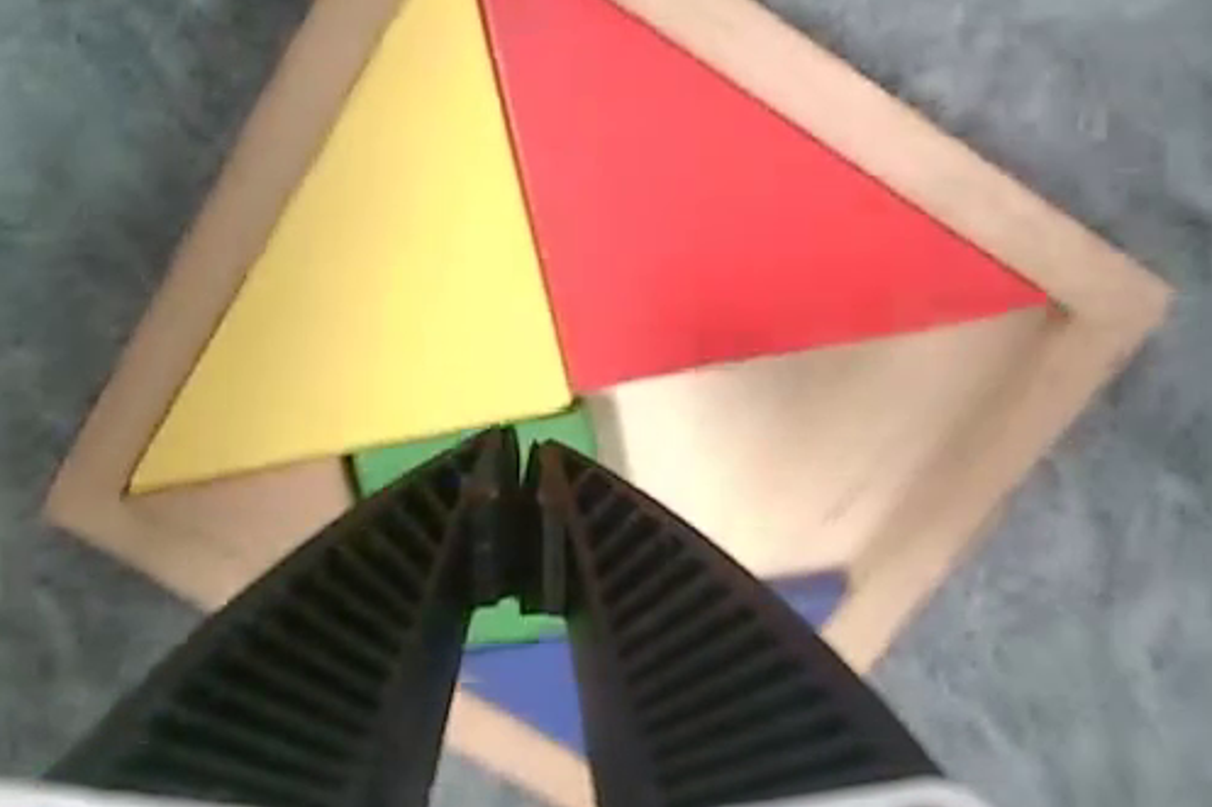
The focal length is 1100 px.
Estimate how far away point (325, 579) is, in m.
0.10
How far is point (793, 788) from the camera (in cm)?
8.0
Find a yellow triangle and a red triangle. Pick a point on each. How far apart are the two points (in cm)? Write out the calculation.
Yellow triangle: pixel (391, 315), depth ≈ 15.7 cm
Red triangle: pixel (705, 232), depth ≈ 15.3 cm
Gap in the image plane ≈ 4.6 cm
Depth gap = 15.7 − 15.3 = 0.4 cm
Straight-line distance = √(gap in the image plane² + depth gap²) = √(4.6² + 0.4²) = 4.6 cm
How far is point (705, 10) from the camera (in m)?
0.14
